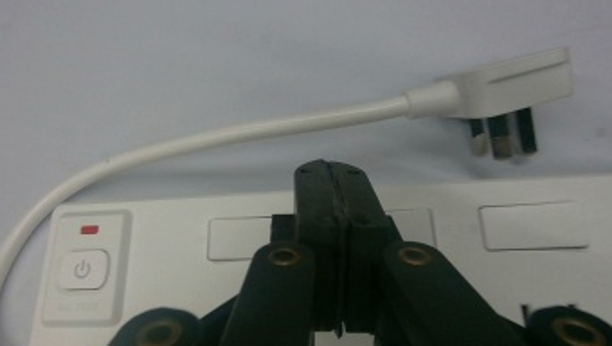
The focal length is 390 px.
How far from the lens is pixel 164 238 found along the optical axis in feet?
0.440

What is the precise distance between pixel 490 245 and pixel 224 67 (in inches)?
5.30

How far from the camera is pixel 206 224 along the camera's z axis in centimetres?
13.4

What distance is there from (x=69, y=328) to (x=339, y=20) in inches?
6.52

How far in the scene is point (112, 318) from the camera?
0.126m

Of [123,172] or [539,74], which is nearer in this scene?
[539,74]

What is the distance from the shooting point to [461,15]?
176 millimetres

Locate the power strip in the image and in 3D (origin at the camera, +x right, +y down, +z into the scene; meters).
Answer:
[542,271], at (0.070, 0.029, 0.118)

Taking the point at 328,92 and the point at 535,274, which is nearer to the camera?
the point at 535,274

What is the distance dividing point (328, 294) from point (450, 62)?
5.13 inches

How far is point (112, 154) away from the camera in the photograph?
0.576 feet

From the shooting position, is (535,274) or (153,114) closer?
(535,274)

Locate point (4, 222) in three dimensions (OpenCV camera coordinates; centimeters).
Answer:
(-13.6, 2.2, 17.1)

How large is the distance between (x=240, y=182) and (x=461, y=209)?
3.40 inches

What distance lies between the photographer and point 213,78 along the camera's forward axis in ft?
0.597

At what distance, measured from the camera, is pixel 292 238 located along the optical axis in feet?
0.274

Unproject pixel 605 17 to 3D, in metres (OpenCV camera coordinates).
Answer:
(0.126, -0.066, 0.167)

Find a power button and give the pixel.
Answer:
(81,269)

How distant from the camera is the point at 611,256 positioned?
0.117 m
